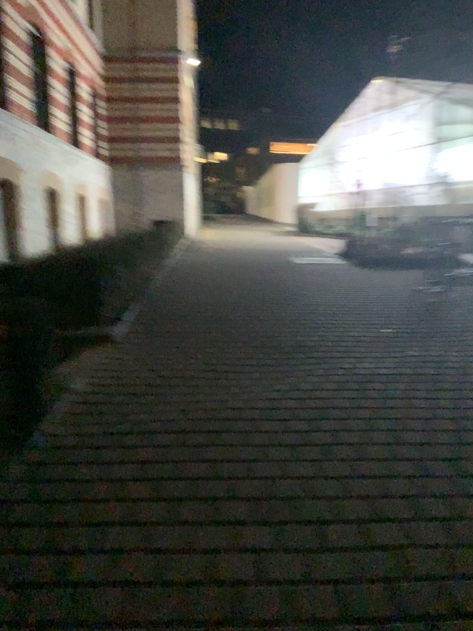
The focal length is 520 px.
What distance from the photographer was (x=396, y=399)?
403 centimetres

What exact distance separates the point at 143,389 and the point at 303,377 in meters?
1.37

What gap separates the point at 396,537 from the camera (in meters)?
2.36

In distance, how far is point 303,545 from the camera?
2.30 m

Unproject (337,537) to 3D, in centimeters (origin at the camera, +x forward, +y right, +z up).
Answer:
(235, 46, -102)

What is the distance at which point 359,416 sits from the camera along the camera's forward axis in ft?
12.1

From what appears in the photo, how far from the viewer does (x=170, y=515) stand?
2.50 metres

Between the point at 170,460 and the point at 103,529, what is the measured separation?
0.70 metres

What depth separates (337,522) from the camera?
96.9 inches

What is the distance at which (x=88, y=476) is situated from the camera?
9.35 feet

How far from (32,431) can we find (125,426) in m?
0.59

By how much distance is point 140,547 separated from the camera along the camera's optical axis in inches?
89.1

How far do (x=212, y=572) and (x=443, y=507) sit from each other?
1225mm

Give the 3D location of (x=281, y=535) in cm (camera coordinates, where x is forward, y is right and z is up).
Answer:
(237, 20, -102)

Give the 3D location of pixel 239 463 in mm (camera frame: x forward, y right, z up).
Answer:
(3016, 20, -889)

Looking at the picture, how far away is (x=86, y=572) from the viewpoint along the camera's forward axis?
6.92 feet
